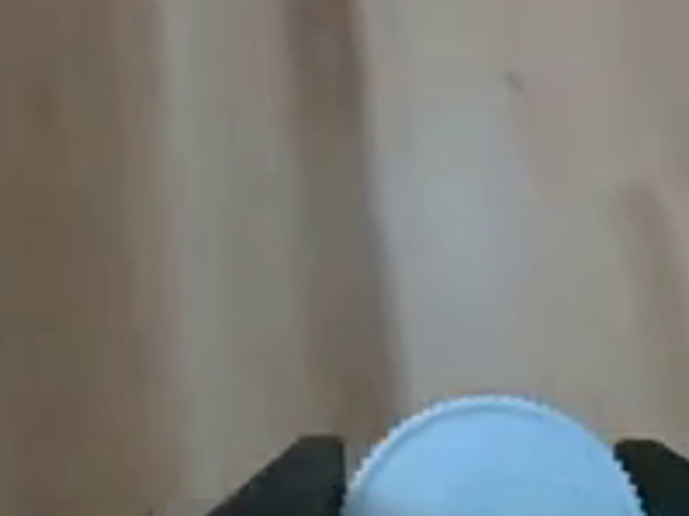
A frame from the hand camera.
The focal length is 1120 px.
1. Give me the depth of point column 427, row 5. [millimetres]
251
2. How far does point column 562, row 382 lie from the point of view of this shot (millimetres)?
225
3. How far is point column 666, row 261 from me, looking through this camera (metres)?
0.231
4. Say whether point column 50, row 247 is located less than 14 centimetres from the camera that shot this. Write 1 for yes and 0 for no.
0
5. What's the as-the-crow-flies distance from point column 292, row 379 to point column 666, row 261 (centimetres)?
8.1
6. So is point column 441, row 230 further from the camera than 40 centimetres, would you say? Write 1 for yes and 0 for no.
0
